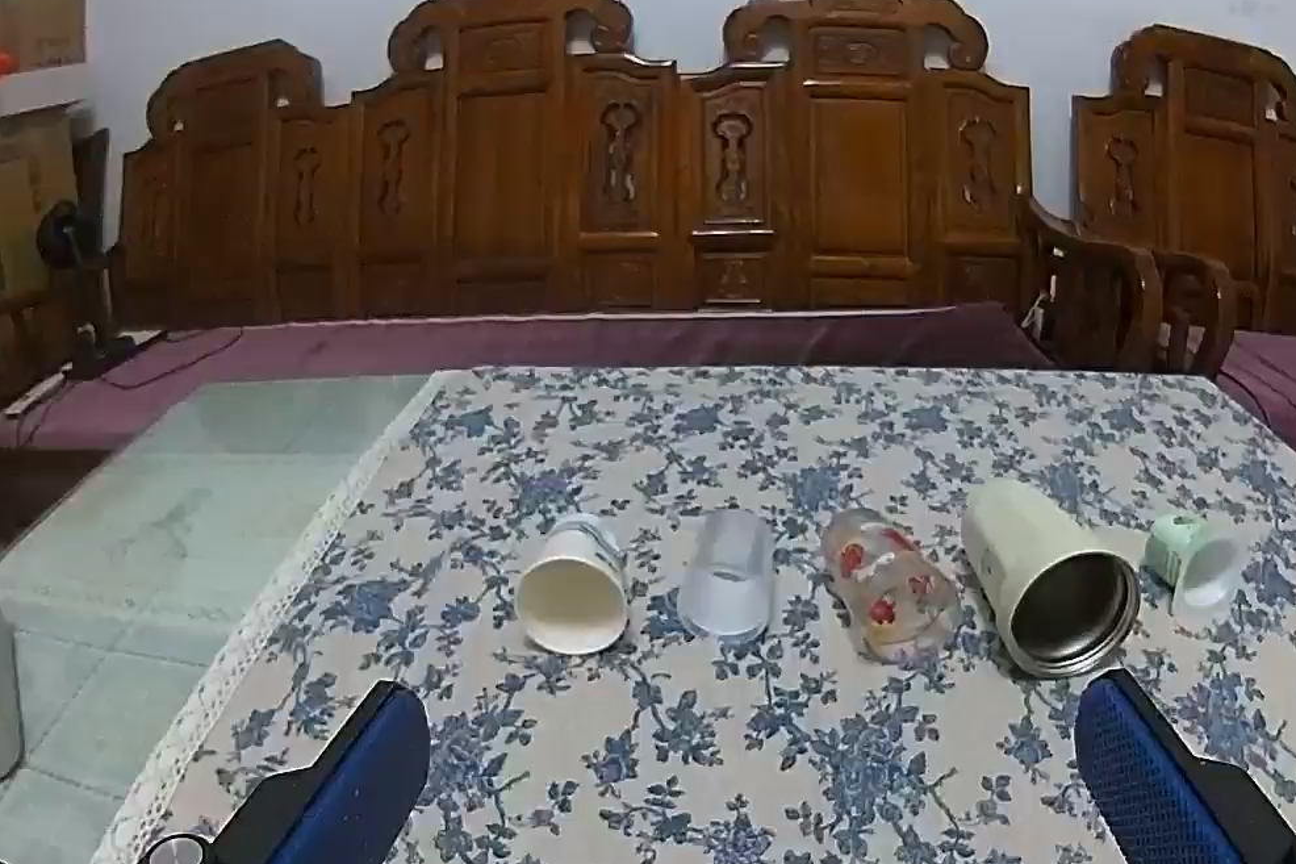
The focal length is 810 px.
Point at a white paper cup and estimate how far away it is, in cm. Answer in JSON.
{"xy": [573, 585], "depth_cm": 48.3}
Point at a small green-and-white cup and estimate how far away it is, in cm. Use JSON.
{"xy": [1192, 560], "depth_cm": 51.5}
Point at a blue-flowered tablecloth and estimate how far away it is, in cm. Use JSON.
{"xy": [756, 810], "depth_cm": 38.8}
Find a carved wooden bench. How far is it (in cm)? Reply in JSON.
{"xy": [623, 218], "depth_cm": 152.5}
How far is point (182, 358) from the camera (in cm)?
135.8
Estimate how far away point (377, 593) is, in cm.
53.9
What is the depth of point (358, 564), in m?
0.573
